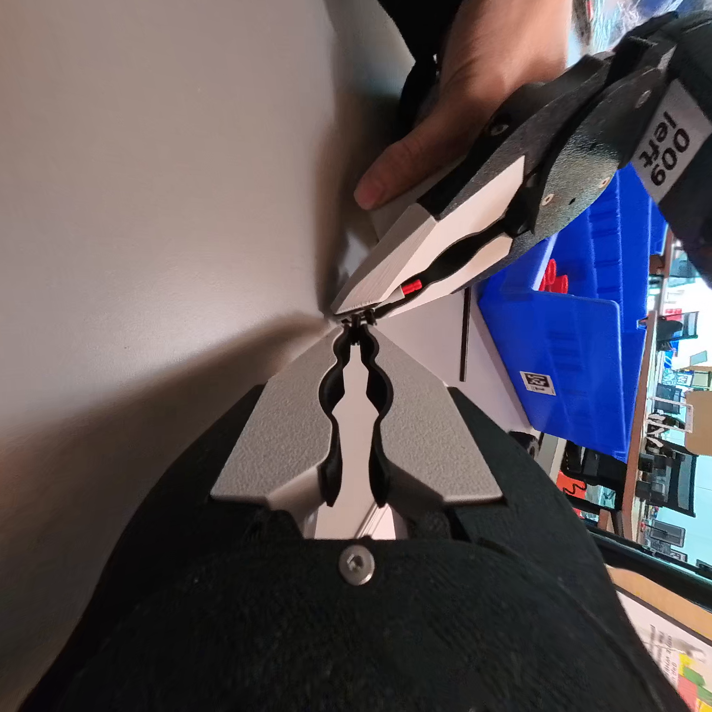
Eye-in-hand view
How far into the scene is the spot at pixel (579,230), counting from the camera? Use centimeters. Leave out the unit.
36.4
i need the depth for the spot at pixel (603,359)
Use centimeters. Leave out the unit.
25.1
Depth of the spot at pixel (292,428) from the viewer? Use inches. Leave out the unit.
3.1
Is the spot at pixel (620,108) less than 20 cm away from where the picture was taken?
Yes.
